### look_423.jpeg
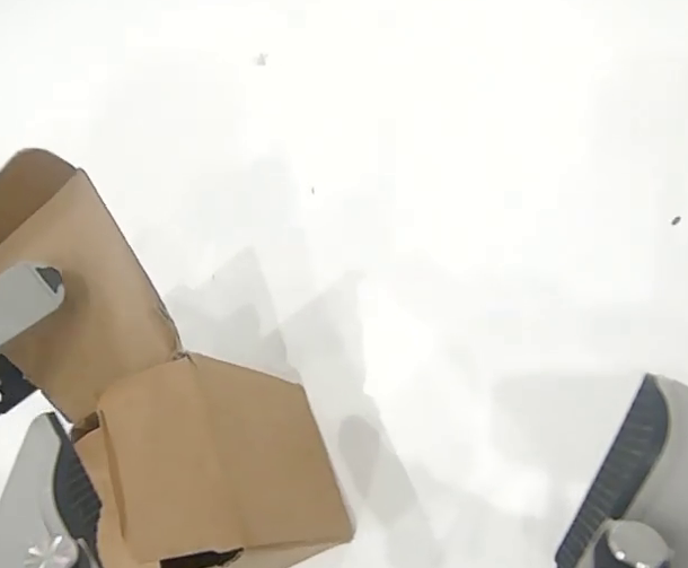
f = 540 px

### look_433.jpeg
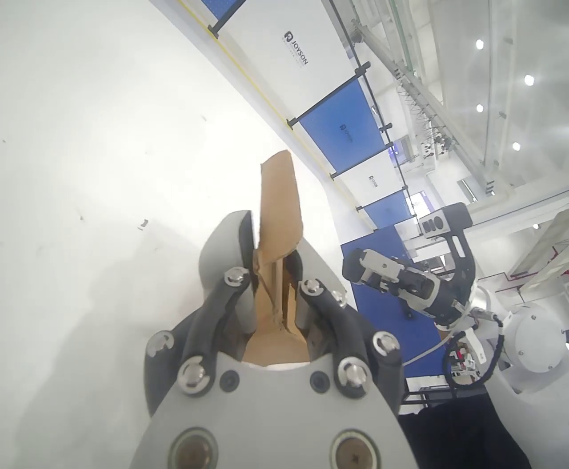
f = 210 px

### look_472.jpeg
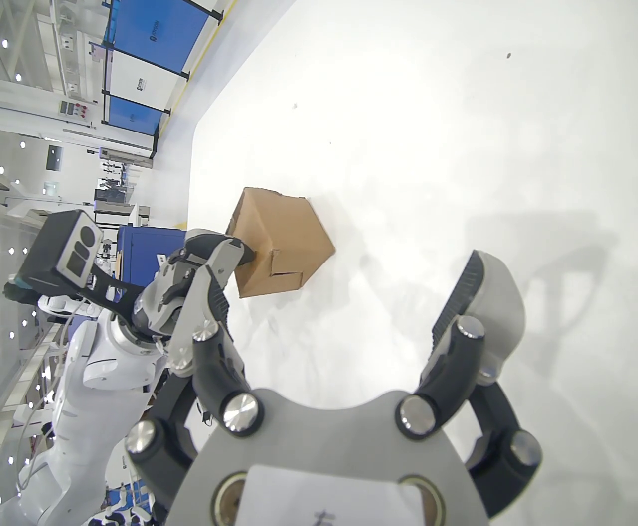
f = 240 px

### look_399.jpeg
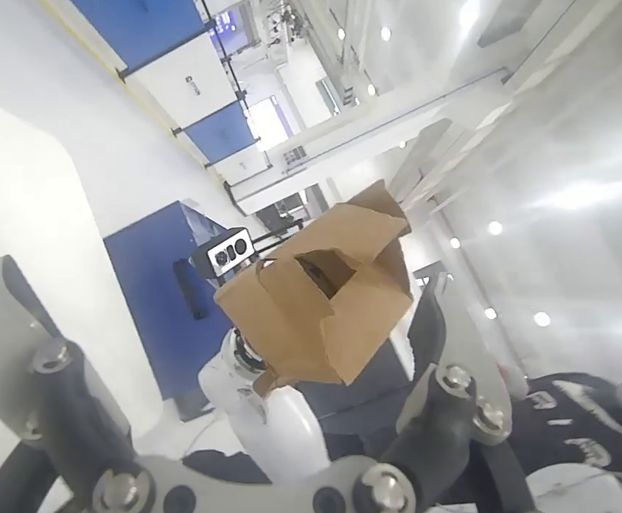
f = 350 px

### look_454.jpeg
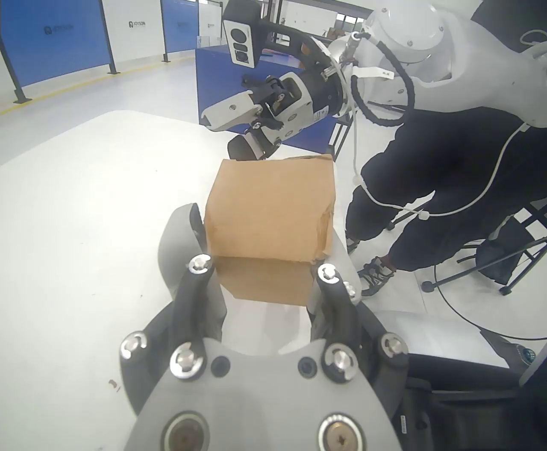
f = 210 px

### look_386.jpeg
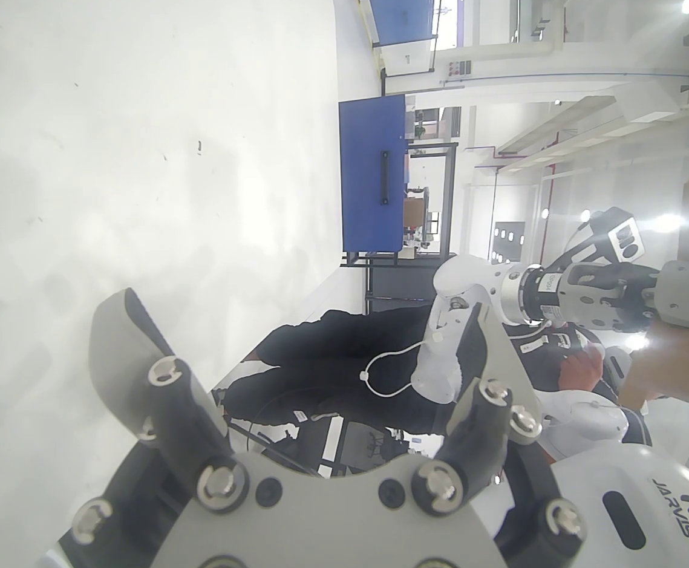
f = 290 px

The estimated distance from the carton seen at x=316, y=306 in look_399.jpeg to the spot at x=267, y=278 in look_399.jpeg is 3.5 centimetres.
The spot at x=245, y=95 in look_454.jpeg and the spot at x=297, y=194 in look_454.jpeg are 13.2 centimetres apart.
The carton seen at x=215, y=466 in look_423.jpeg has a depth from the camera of 17.7 centimetres.
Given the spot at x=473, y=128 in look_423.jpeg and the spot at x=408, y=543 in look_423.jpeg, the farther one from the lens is the spot at x=473, y=128 in look_423.jpeg.
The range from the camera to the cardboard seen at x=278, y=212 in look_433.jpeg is 11.7 centimetres.
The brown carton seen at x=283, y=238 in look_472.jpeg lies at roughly 22.4 centimetres from the camera.
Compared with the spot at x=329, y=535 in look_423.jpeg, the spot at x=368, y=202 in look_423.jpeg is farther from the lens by 7.2 centimetres.
